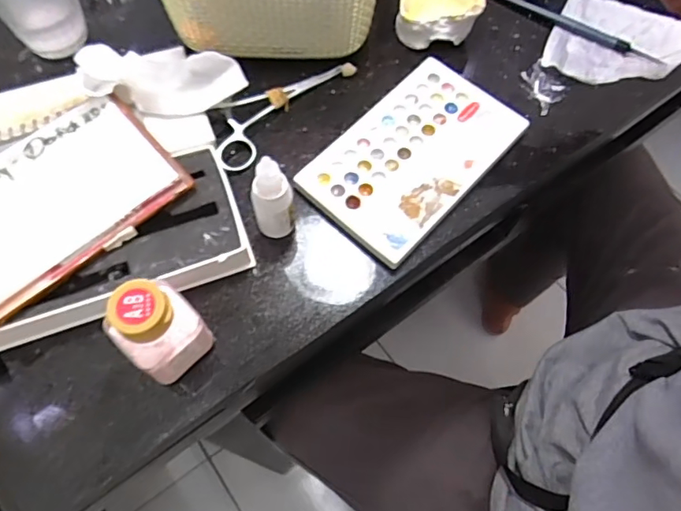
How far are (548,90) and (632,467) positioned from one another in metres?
0.282

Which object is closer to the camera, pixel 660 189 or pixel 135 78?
pixel 135 78

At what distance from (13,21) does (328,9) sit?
231 mm

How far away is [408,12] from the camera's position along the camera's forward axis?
1.347 feet

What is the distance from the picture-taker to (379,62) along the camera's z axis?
428mm

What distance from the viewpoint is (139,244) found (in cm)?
32.9

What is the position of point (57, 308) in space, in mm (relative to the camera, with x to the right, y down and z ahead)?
(-167, 31, 311)

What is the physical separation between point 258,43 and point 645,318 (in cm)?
43.4

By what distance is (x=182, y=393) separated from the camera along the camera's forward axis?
12.42 inches

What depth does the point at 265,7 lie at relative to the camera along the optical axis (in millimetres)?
369

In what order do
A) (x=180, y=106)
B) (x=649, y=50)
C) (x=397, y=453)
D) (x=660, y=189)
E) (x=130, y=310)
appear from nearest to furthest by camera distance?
1. (x=130, y=310)
2. (x=180, y=106)
3. (x=649, y=50)
4. (x=397, y=453)
5. (x=660, y=189)

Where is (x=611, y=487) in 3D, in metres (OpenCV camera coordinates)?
(0.187, 0.160, 0.368)

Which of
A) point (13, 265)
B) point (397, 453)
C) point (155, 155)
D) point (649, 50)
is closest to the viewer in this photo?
point (13, 265)

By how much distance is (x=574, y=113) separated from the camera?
0.408 meters

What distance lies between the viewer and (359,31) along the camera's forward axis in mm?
400

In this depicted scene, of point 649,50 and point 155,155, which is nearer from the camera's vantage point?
point 155,155

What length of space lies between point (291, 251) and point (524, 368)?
2.907 feet

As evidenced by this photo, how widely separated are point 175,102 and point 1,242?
0.145 metres

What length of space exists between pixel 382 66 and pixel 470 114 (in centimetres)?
8.4

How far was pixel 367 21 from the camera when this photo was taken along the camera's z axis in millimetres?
398

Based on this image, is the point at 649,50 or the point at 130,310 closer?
the point at 130,310

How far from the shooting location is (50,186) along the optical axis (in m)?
0.327

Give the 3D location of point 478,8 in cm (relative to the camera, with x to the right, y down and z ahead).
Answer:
(10.5, -18.7, 40.3)
